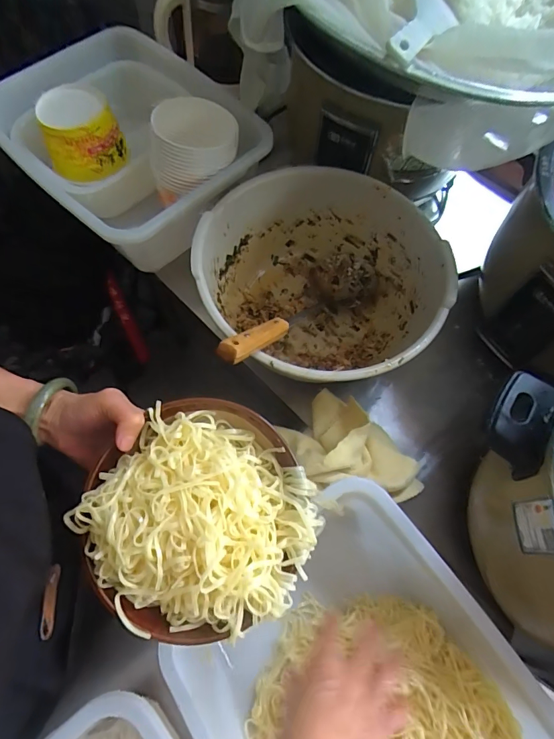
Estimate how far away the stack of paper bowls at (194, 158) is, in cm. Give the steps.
Opposite edges: (167, 99), (167, 206)
True size ~ 15.1 cm
Size in the image = 206 - 99 = 107 px
Focal length ~ 410 px
Distance = focal length * true size / size in the image = 410 * 15.1 / 107 = 57.9 cm
